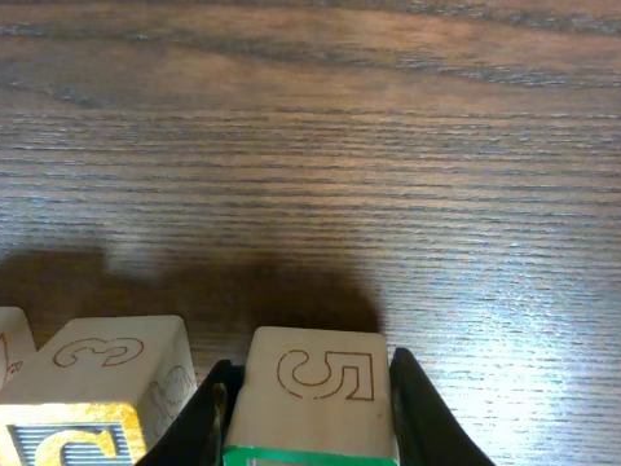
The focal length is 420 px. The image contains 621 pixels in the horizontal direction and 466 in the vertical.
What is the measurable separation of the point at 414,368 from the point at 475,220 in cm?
3.4

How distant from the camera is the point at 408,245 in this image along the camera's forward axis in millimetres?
94

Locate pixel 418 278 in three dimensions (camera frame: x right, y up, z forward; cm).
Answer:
(2.5, -1.1, 9.7)

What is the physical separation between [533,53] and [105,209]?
0.309 feet

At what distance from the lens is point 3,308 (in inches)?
3.95

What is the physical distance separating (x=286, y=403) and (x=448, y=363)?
4.6 centimetres

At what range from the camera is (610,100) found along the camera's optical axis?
83mm

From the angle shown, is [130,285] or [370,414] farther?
[130,285]

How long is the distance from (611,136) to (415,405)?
67 millimetres

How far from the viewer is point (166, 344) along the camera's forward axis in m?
0.092

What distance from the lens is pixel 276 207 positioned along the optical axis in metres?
0.092

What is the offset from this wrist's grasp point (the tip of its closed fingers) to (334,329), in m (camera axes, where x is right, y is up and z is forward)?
(0.008, 0.011, 0.007)

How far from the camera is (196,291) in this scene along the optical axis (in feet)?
0.327

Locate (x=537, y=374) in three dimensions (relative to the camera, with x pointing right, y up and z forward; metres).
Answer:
(0.057, -0.036, 0.106)

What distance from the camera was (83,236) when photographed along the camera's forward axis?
0.095 m

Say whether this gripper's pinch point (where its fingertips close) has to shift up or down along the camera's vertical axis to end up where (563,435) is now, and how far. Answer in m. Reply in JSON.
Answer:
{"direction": "down", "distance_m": 0.020}

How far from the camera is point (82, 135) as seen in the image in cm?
8.7

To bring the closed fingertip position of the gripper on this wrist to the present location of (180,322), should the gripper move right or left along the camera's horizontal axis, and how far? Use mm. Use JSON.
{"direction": "left", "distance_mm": 29}

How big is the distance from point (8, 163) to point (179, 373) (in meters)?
0.060

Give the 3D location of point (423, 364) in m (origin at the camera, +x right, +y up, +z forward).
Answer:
(0.028, -0.033, 0.105)

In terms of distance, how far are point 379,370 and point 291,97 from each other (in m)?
0.058

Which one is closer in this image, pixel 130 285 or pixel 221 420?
pixel 221 420

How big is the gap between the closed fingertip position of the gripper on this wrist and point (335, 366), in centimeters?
1.2

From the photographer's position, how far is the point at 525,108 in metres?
0.084
